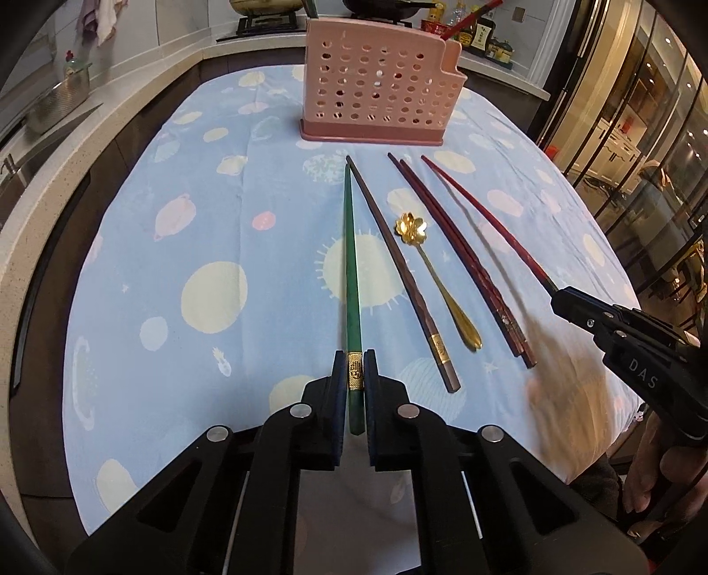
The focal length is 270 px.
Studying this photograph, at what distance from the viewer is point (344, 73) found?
21.1cm

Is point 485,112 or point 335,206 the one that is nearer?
point 335,206

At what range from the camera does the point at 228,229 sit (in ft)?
0.64

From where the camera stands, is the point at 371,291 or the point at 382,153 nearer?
the point at 371,291

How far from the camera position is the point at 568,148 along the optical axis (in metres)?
1.56

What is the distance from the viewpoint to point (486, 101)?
1.605 ft

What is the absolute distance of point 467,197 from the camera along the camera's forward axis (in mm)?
254

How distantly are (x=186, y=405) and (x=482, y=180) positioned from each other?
14.02 inches

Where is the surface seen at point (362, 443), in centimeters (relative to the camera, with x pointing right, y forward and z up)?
(0.4, 13.4, -8.7)

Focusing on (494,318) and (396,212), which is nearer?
(494,318)

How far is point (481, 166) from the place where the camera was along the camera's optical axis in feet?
0.98

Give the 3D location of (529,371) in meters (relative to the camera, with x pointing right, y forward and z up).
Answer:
(0.132, 0.169, -0.064)

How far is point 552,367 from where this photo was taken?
17.1 cm

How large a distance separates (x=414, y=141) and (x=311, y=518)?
37.5 cm

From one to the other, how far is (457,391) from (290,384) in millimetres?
104

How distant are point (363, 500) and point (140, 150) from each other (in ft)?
1.97

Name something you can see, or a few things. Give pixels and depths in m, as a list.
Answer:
- green chopstick [352, 266]: 0.187 m

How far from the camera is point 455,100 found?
257mm
